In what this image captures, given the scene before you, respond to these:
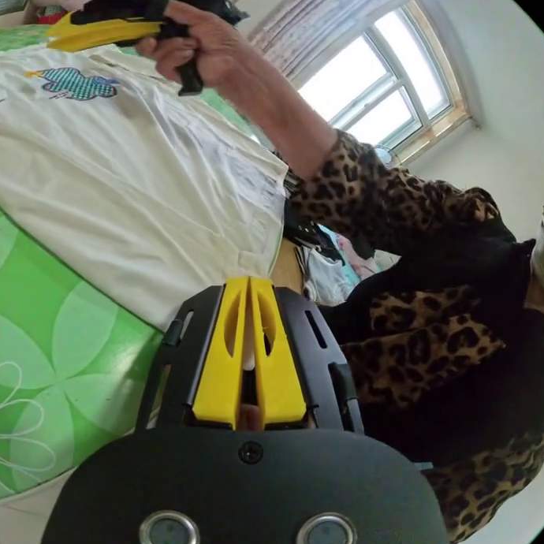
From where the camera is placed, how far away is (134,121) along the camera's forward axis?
216 mm

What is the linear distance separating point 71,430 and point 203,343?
9.1 cm

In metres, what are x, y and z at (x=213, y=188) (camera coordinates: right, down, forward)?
(-0.072, -0.107, 0.263)

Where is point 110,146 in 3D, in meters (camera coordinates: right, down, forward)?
(-0.163, -0.137, 0.170)

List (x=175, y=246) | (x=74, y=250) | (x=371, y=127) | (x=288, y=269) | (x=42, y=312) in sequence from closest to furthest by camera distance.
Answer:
(x=42, y=312) → (x=74, y=250) → (x=175, y=246) → (x=288, y=269) → (x=371, y=127)

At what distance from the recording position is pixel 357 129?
248.4cm

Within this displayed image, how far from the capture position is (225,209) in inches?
10.12

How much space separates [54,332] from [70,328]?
0.035ft

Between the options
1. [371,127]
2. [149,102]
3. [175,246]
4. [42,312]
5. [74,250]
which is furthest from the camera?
[371,127]

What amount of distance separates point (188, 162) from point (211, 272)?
164 millimetres

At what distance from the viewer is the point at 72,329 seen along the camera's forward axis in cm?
8.9

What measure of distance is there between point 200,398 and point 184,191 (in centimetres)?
21.8

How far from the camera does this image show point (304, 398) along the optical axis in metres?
0.064

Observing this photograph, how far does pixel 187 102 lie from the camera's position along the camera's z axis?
0.372 m

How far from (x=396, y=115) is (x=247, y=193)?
337.9 centimetres

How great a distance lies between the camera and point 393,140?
267.6cm

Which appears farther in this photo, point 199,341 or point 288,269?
point 288,269

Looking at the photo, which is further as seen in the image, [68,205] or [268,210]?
[268,210]

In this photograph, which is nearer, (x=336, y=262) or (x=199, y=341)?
(x=199, y=341)

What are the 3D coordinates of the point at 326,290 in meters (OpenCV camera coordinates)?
(0.264, 0.088, 1.065)

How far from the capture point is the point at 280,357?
0.077 metres

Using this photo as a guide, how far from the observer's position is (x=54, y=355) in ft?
0.241

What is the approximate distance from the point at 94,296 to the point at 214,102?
64.6 centimetres
